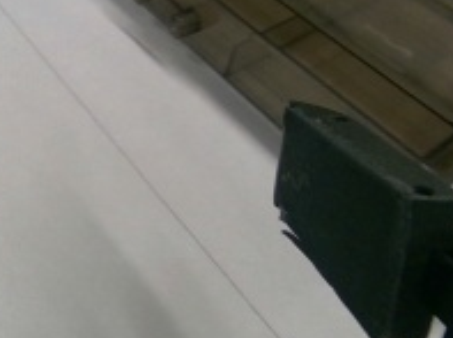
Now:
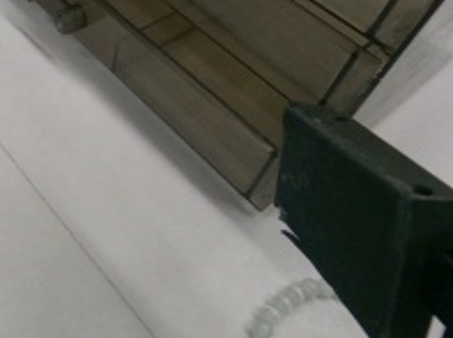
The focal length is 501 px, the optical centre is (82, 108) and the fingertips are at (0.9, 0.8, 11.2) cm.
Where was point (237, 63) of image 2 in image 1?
[367, 68]
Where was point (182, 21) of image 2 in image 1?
[306, 25]
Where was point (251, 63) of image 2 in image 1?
[384, 68]
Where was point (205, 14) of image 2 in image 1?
[332, 18]
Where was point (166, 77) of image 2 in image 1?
[289, 81]
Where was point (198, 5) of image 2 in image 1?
[325, 9]
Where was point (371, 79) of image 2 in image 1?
out of view
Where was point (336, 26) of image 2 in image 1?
out of view
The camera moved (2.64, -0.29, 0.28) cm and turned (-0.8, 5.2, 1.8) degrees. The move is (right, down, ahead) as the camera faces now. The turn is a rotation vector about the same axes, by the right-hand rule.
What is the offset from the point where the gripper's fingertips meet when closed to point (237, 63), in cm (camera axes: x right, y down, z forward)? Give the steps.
Match in image 1: (367, 68)
Lens distortion: small
With the camera's turn undone = (367, 68) rotated by (0.8, -5.2, -1.8) degrees = (309, 55)
Parallax in x = 309 − 237 = 72 px
Pixels from centre = 309 − 82 = 227 px
Depth = (focal length × move right − pixels from centre × move ahead) / parallax = (501 × 2.64 − 227 × 0.28) / 72 = (1322.64 − 63.56) / 72 = 1259.08 / 72 = 17.5 cm
Right of the camera = (x − centre x) × depth / focal length = (237 − 82) × 17.5 / 501 = 5.4 cm
Down from the camera = (y − centre y) × depth / focal length = (63 − 108) × 17.5 / 501 = -1.6 cm
Offset = (right, down, depth) − fingertips = (5.4, -1.6, 17.5) − (0.9, 0.8, 11.2) = (4.5, -2.4, 6.3) cm
Between the fingers? no
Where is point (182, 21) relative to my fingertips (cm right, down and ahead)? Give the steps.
Match in image 1: (306, 25)
Lens distortion: small
With the camera's turn undone = (306, 25) rotated by (0.8, -5.2, -1.8) degrees = (251, 15)
Parallax in x = 251 − 182 = 69 px
Pixels from centre = 251 − 82 = 169 px
Depth = (focal length × move right − pixels from centre × move ahead) / parallax = (501 × 2.64 − 169 × 0.28) / 69 = (1322.64 − 47.32) / 69 = 1275.32 / 69 = 18.5 cm
Right of the camera = (x − centre x) × depth / focal length = (182 − 82) × 18.5 / 501 = 3.7 cm
Down from the camera = (y − centre y) × depth / focal length = (21 − 108) × 18.5 / 501 = -3.2 cm
Offset = (right, down, depth) − fingertips = (3.7, -3.2, 18.5) − (0.9, 0.8, 11.2) = (2.8, -4.0, 7.3) cm
Between the fingers? no
